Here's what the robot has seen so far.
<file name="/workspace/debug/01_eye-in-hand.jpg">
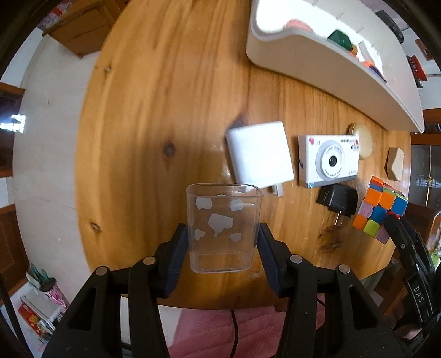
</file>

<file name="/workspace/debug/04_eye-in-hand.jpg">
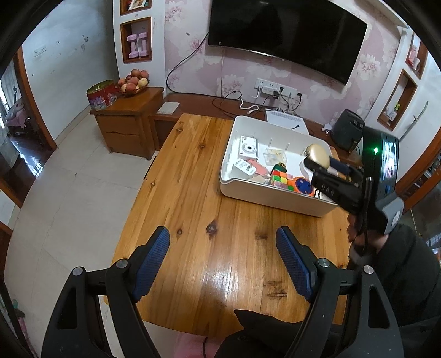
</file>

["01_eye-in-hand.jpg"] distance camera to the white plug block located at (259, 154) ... 14 cm
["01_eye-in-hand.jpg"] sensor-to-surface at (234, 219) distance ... 11 cm
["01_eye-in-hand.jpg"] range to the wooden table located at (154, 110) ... 16 cm
